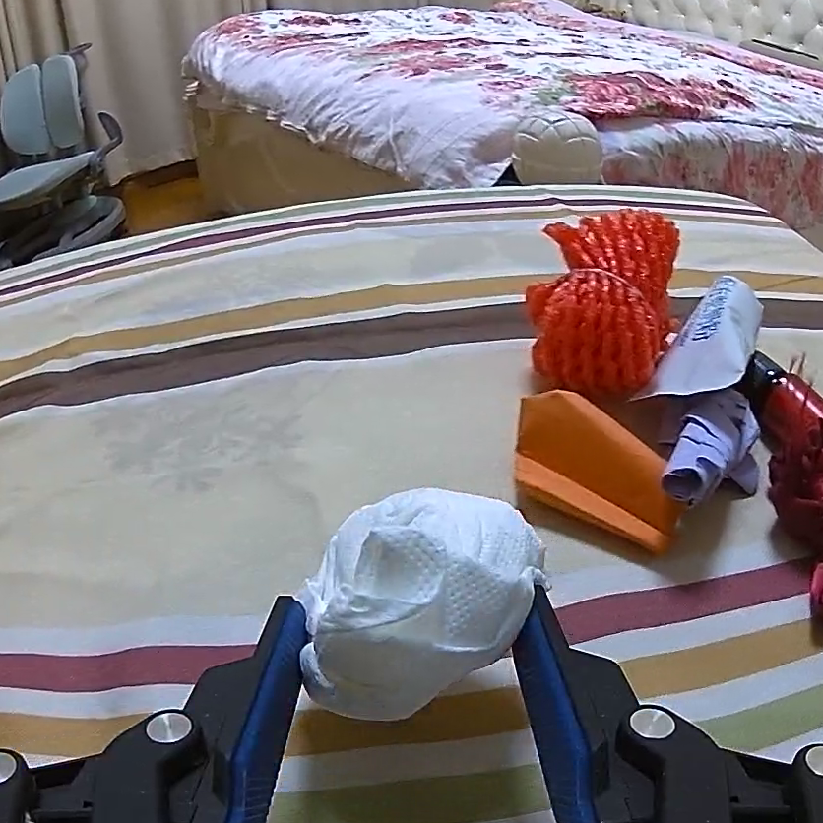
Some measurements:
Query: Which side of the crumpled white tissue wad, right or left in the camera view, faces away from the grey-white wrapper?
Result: Left
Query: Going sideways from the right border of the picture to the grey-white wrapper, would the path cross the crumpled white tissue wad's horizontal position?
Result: No
